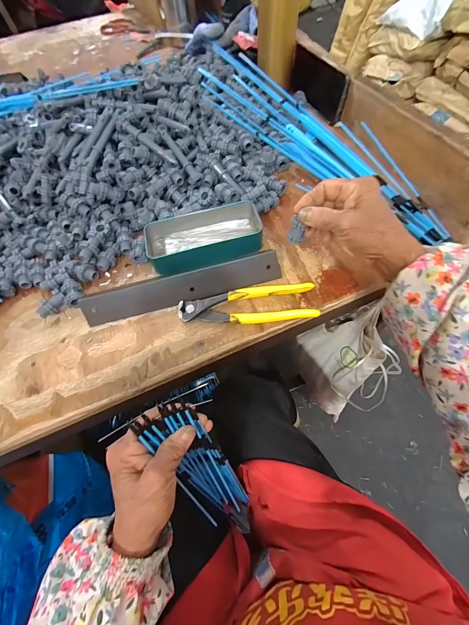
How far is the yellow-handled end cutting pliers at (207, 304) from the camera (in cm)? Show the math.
Edges: (178, 313), (314, 284)
Physical size across the view ~ 17.1 cm
Size in the image = sqrt((314 - 178)**2 + (313 - 284)**2) = 139 px
Focal length ~ 270 px
Distance = focal length * physical size / size in the image = 270 * 17.1 / 139 = 33.2 cm
